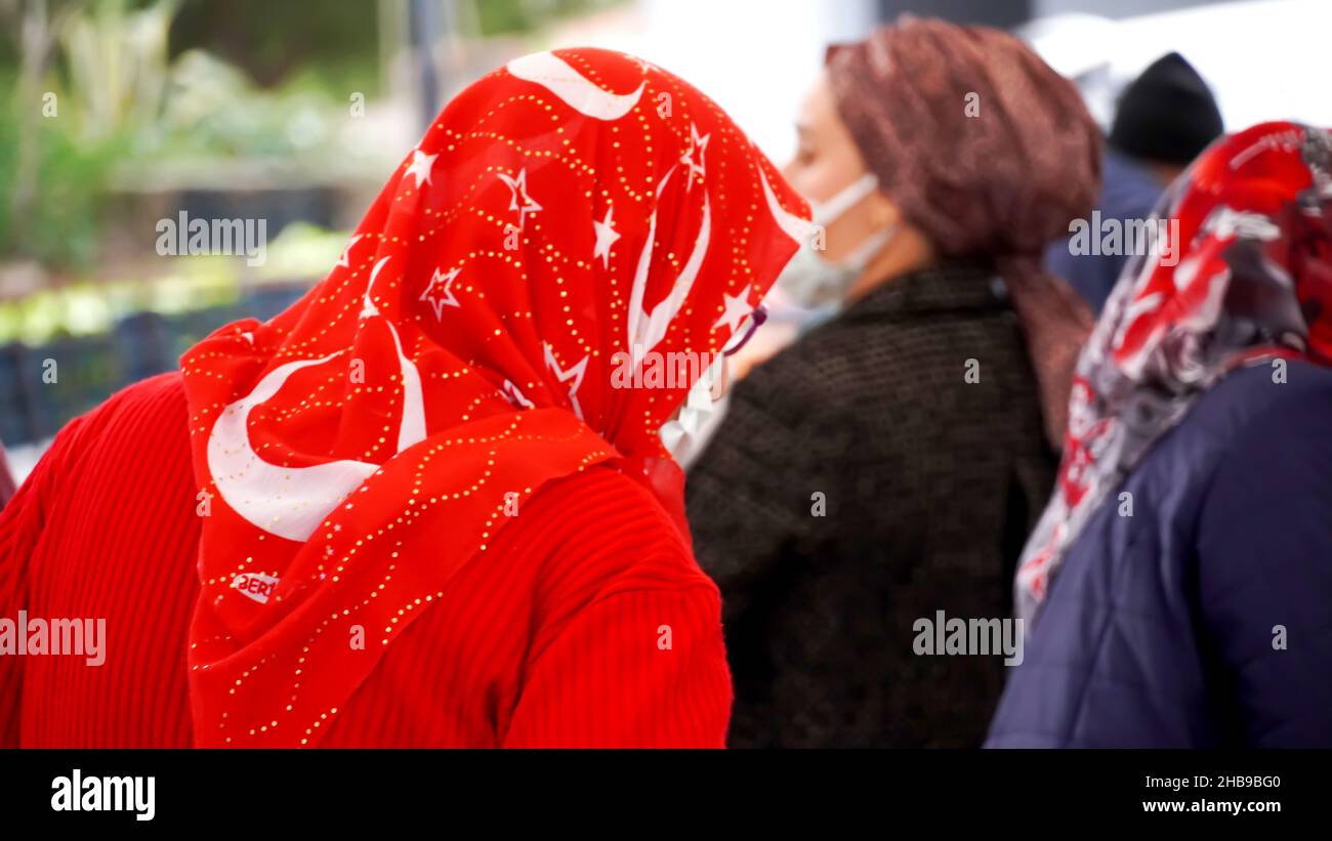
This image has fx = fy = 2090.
- depth at the woman in maroon headscarf near (901, 392): 6 feet
- the black beanie hat near (1166, 114) to the maroon patterned headscarf near (980, 164) straight line: 4 feet
- nearest to cam (the black beanie hat near (1166, 114)|the maroon patterned headscarf near (980, 164)): The maroon patterned headscarf
